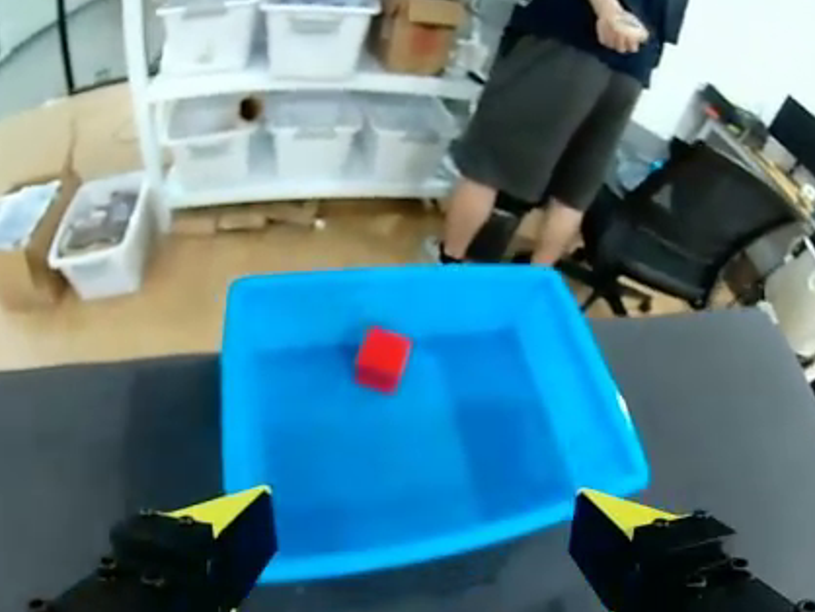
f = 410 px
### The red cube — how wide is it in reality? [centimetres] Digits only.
3.1

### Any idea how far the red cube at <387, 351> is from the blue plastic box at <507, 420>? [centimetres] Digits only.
10.3

